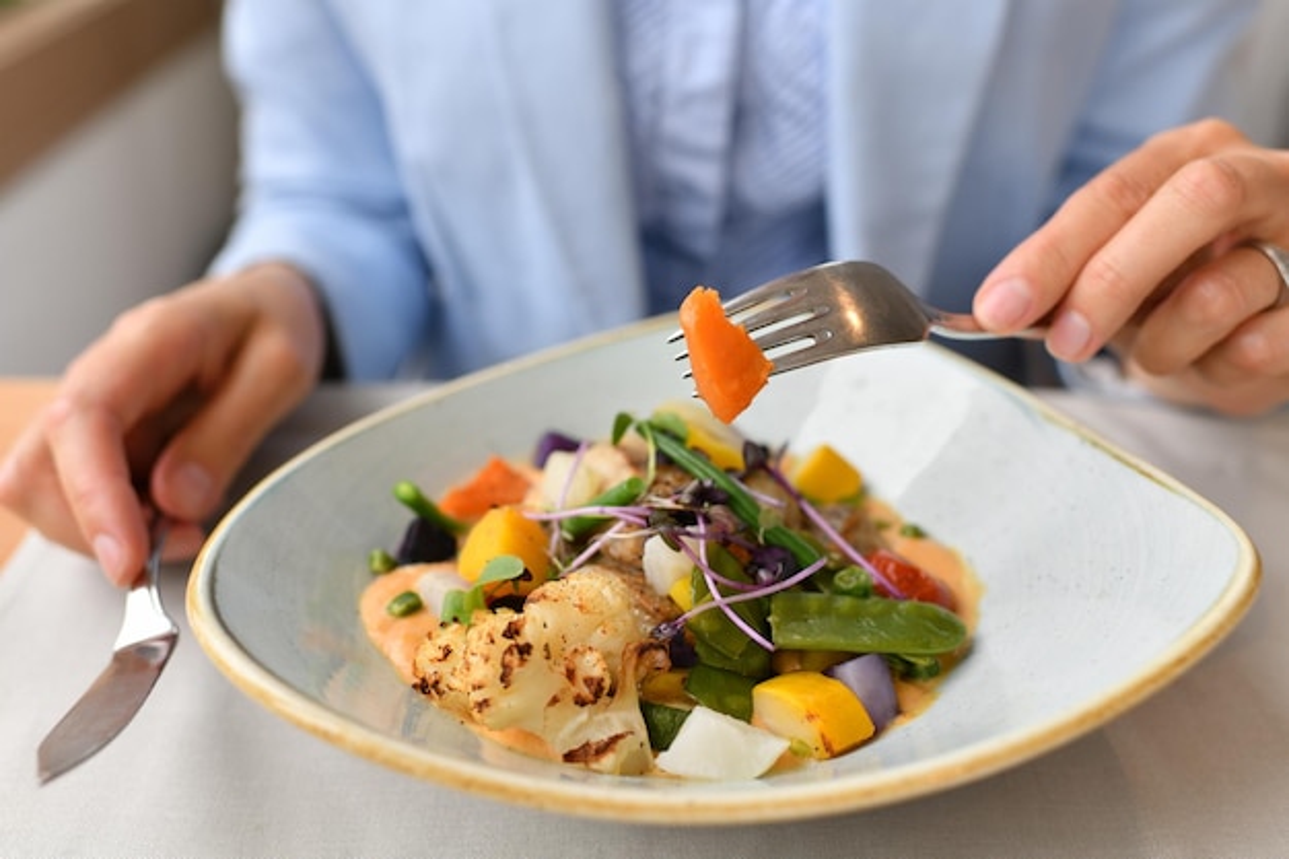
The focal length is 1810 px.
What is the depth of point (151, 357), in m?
0.556
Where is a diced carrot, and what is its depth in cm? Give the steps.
Location: (721, 355)
Endpoints: (694, 287), (742, 413)
Size in the image = sqrt((742 - 694)^2 + (413 - 287)^2) = 135 px
Actual size ≈ 3.4 cm
Depth = focal length * actual size / size in the image = 1810 * 3.4 / 135 = 45.6 cm
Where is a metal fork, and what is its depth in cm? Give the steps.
Location: (843, 316)
Endpoints: (670, 340), (1044, 328)
Size in the image = sqrt((1044 - 670)^2 + (340 - 328)^2) = 374 px
Actual size ≈ 9.9 cm
Depth = focal length * actual size / size in the image = 1810 * 9.9 / 374 = 47.9 cm
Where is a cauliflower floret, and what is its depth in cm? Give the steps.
Location: (552, 670)
Endpoints: (416, 658), (664, 668)
Size in the image = sqrt((664 - 416)^2 + (668 - 658)^2) = 248 px
Actual size ≈ 5.7 cm
Depth = focal length * actual size / size in the image = 1810 * 5.7 / 248 = 41.6 cm
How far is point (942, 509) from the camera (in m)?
0.520
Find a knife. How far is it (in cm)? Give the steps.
Location: (118, 676)
Endpoints: (44, 783), (165, 522)
Size in the image = sqrt((165 - 44)^2 + (783 - 522)^2) = 288 px
Actual size ≈ 7.4 cm
Depth = focal length * actual size / size in the image = 1810 * 7.4 / 288 = 46.5 cm
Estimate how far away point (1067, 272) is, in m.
0.490
